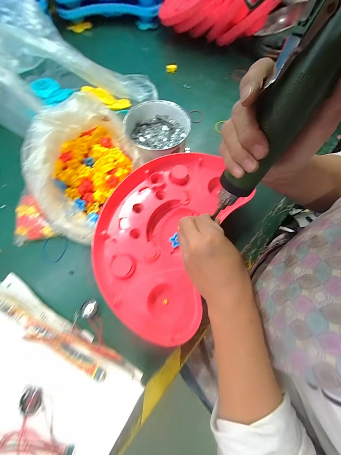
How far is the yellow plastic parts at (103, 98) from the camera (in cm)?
47.3
